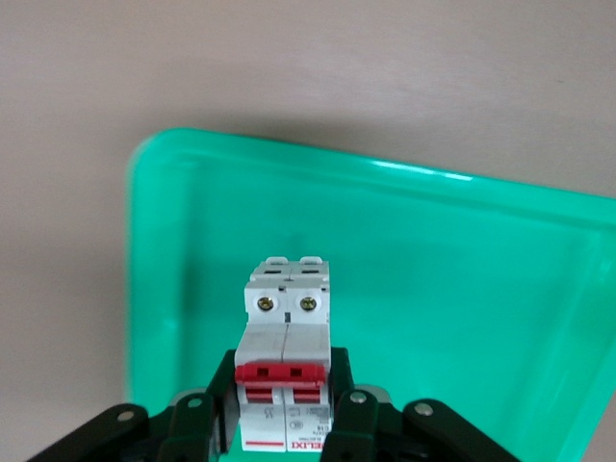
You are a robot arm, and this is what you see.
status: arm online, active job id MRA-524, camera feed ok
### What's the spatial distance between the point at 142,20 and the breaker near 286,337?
It comes to 21.3 centimeters.

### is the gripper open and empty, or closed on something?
closed on something

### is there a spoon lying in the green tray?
no, there isn't

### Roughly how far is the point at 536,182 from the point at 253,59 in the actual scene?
20.0 centimeters or so.

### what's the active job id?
MRA-524

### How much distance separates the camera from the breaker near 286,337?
Estimated at 14.9 centimeters.

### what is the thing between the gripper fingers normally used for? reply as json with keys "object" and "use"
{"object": "circuit breaker", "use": "cutting off power to an electrical circuit when there's a fault or overload"}

